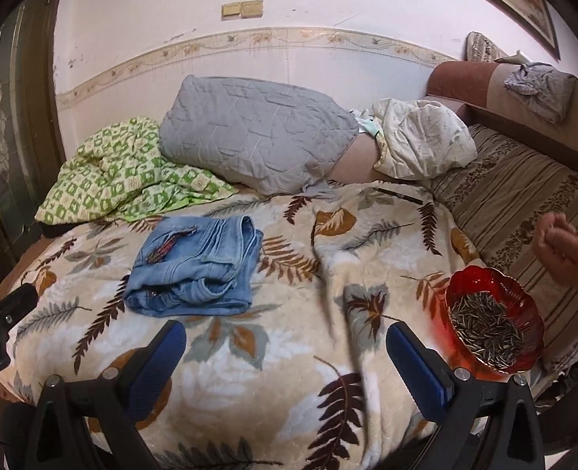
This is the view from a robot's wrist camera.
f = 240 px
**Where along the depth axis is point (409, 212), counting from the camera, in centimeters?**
57.0 centimeters or so.

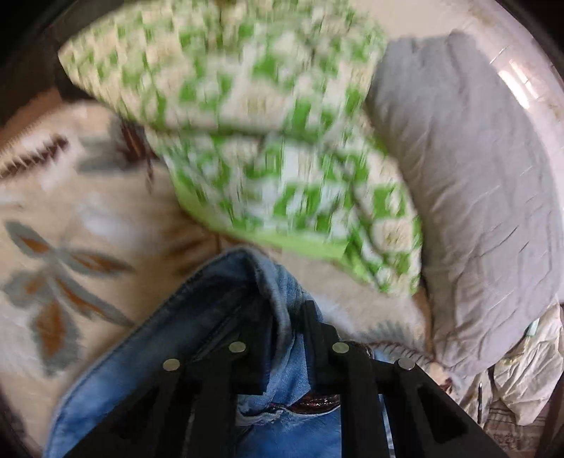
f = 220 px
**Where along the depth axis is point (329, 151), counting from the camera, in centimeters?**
19.9 centimeters or so.

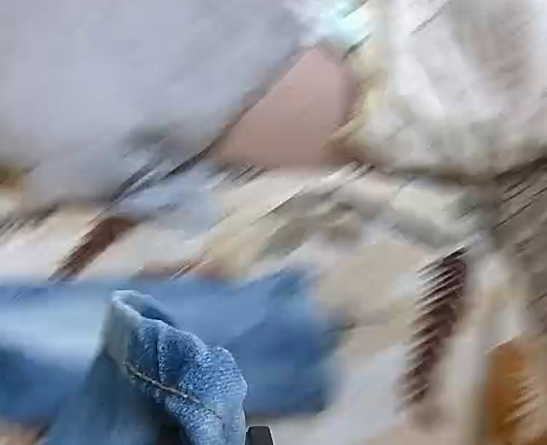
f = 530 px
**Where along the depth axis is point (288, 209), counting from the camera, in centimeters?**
58.9 centimeters or so.

